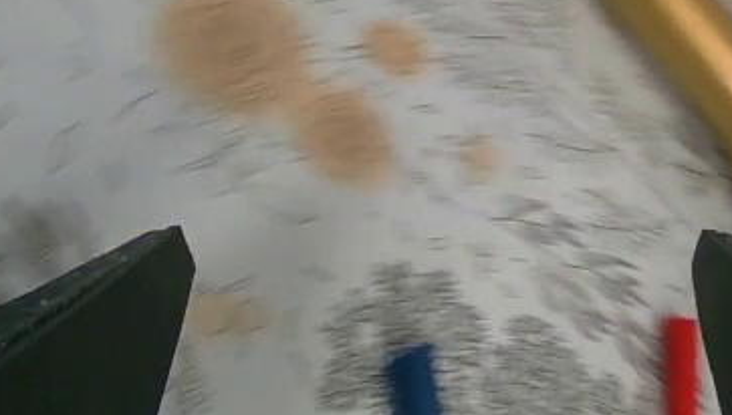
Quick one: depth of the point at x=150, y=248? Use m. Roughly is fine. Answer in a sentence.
Relative to the camera, the point at x=150, y=248 sits at a depth of 0.14 m.
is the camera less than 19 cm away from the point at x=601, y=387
No
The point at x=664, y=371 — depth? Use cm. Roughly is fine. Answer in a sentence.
The z-distance from the camera to the point at x=664, y=371 is 30 cm.
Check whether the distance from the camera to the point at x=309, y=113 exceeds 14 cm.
Yes
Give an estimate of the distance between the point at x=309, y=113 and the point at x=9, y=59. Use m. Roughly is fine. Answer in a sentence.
The point at x=309, y=113 and the point at x=9, y=59 are 0.08 m apart.
